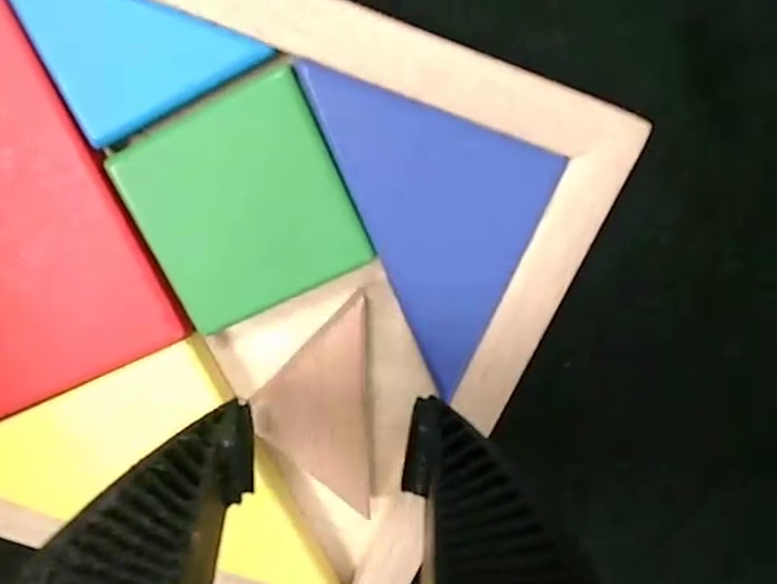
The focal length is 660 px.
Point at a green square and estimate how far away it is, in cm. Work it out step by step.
Position in the image: (240, 200)
Edges: (194, 108), (282, 300)
Span in pixels = √((282 − 194)² + (300 − 108)²) = 211 px
Actual span ≈ 3.6 cm
Distance = focal length × actual span ÷ span in pixels = 660 × 3.6 ÷ 211 = 11.3 cm
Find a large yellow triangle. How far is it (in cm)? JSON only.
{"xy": [95, 449], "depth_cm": 13.6}
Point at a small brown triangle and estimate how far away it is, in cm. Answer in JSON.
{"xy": [319, 411], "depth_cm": 12.8}
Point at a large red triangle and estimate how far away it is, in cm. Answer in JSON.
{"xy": [37, 274], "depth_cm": 12.2}
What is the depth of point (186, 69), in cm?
10.9
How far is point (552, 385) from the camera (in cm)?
13.1
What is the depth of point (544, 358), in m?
0.129
